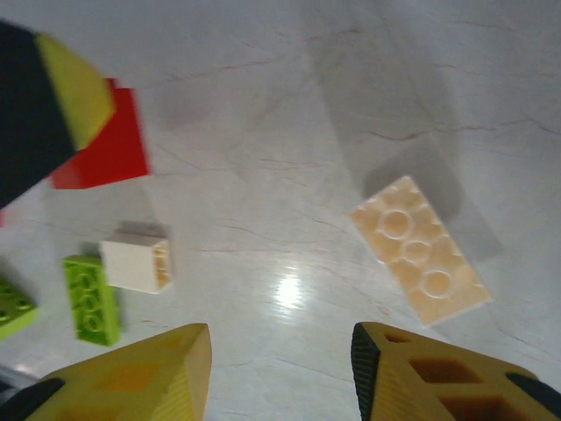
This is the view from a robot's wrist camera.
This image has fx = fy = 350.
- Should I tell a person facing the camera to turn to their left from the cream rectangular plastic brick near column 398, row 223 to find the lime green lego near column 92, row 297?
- no
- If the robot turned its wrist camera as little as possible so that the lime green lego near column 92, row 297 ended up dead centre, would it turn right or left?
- left
